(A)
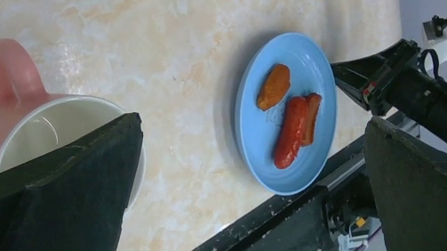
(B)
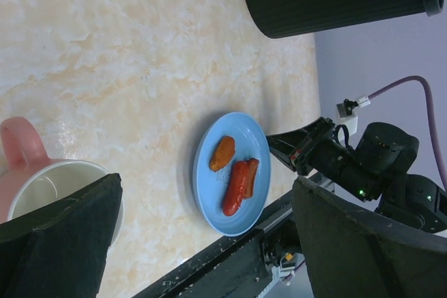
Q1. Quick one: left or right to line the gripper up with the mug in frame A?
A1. left

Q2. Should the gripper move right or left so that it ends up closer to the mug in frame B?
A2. left

